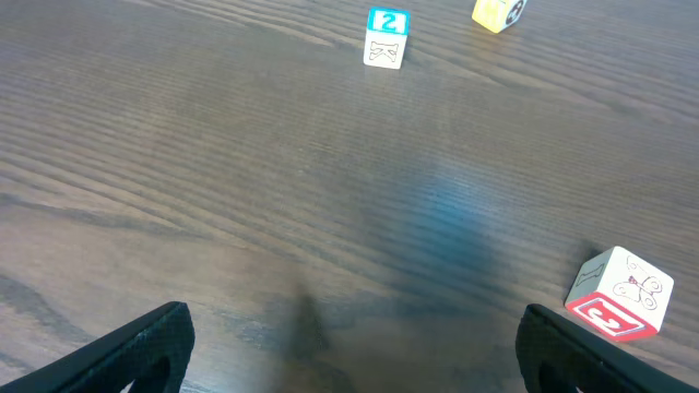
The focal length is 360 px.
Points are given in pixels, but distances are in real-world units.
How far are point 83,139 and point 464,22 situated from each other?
310 mm

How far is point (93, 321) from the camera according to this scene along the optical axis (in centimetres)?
17.2

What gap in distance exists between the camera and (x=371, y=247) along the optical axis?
0.658 feet

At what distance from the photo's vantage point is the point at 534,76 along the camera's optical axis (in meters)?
0.283

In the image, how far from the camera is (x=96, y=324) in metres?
0.171

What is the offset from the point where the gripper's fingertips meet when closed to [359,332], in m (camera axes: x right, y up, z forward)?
(0.004, -0.034, 0.082)

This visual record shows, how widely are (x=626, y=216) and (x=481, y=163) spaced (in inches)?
3.75

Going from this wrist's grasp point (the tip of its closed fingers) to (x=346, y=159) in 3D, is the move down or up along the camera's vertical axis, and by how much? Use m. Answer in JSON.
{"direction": "up", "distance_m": 0.058}

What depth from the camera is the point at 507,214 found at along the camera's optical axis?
8.54 inches

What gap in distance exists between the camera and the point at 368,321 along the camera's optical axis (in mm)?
180

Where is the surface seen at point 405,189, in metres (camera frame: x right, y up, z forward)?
(0.033, 0.005, 0.221)

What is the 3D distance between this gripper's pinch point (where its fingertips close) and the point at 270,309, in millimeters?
97

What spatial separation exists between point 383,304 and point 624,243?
15.2 centimetres

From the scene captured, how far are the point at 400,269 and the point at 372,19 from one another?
7.10 inches

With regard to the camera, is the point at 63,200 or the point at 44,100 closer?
the point at 63,200

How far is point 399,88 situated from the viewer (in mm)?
266

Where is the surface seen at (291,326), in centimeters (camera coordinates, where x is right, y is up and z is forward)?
(-3.1, -6.5, 17.7)

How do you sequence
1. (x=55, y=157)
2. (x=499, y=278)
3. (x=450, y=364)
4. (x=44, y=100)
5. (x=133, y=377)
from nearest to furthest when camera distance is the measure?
(x=133, y=377) → (x=450, y=364) → (x=499, y=278) → (x=55, y=157) → (x=44, y=100)

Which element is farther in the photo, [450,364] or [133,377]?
[450,364]

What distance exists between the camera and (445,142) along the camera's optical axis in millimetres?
243

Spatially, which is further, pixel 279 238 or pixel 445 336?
pixel 279 238

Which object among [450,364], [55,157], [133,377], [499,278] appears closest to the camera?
[133,377]

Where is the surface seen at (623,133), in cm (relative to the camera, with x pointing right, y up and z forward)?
(19.8, 4.6, 25.7)

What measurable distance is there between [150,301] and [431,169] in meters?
0.177

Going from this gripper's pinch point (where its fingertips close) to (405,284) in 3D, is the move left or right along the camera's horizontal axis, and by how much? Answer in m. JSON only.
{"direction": "right", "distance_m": 0.029}

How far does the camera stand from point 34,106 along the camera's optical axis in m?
0.236

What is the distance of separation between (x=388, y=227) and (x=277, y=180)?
0.240 ft
